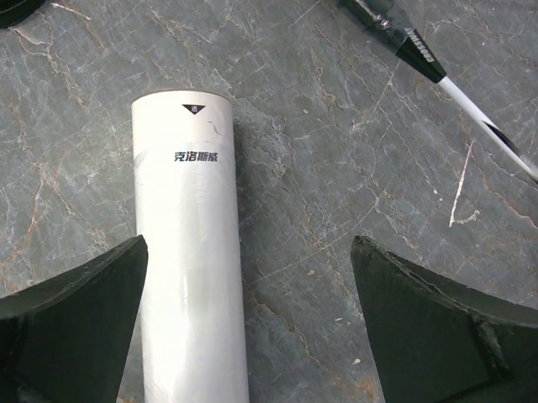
Query: Suppose the racket at column 379, row 16 is centered in the frame; which way should the camera turn to center the long white tube at column 184, row 144 instead, left or right?
Result: Left
Query: Is the gripper's horizontal pixel coordinate larger or smaller than the racket at column 379, row 16's, when x is measured from the right edge of the camera image?
Result: Larger
